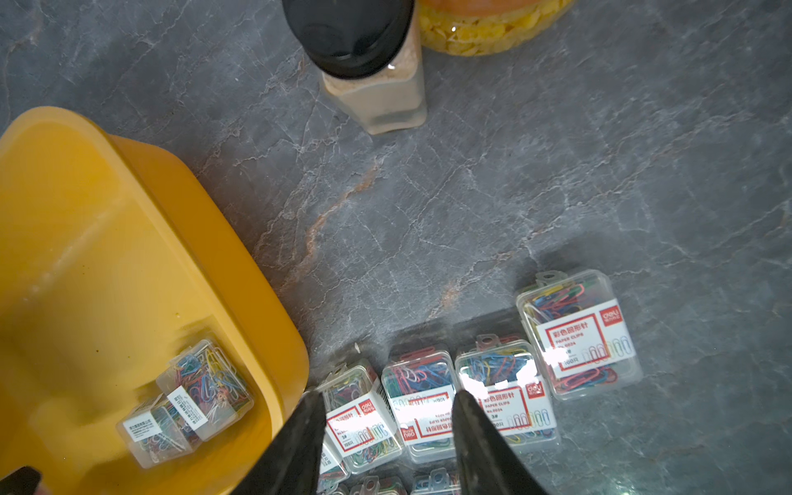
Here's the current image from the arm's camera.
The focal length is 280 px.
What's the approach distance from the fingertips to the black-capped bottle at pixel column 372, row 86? 6.6 cm
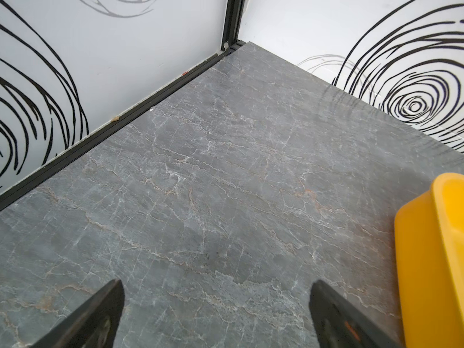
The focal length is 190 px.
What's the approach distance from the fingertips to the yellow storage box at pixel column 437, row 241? 7.9 cm
